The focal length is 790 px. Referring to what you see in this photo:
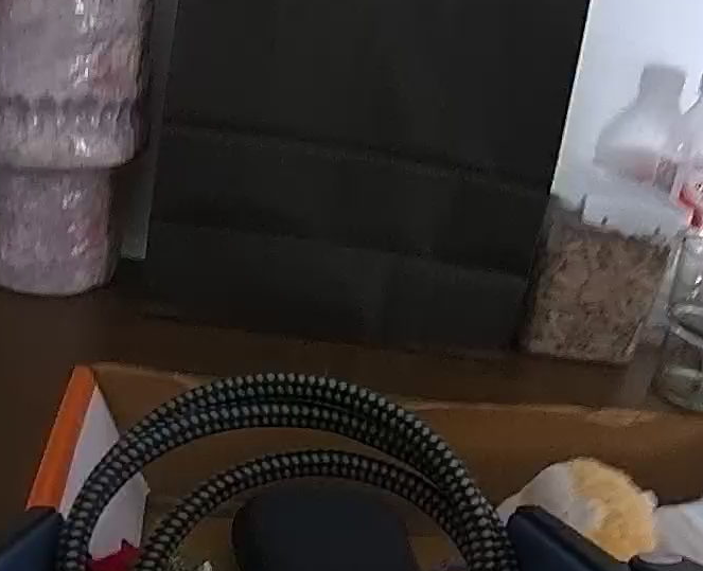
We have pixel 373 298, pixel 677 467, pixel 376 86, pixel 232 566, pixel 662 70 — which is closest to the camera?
pixel 232 566

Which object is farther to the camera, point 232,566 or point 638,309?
point 638,309

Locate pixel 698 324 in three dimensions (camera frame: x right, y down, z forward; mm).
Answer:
(260, 27, 553)

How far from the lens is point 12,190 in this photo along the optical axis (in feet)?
1.621

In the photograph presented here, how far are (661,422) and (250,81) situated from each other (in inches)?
12.28

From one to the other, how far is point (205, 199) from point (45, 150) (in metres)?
0.109

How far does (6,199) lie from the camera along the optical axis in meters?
0.497

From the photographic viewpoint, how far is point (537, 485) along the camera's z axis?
0.263 metres

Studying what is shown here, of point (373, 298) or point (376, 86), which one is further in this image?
point (373, 298)

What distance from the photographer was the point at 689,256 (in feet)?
1.885

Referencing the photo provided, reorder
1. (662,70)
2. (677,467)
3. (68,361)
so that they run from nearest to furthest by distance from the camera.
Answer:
(677,467)
(68,361)
(662,70)

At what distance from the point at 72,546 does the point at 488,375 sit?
1.410 ft

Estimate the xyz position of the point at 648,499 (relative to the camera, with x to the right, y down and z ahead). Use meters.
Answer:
(0.110, 0.077, 0.268)

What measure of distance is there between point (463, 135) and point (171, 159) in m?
0.188

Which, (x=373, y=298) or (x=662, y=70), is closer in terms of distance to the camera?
(x=373, y=298)

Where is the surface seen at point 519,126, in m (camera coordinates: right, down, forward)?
(0.108, -0.102, 0.495)

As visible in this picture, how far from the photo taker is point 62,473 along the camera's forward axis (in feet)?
0.818

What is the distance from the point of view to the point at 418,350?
547mm

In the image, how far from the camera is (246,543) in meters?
0.298

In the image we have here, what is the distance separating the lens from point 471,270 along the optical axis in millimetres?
531

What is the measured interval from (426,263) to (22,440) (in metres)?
0.282

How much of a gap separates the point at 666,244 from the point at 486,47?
0.198 m

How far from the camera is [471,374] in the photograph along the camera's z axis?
1.743 feet
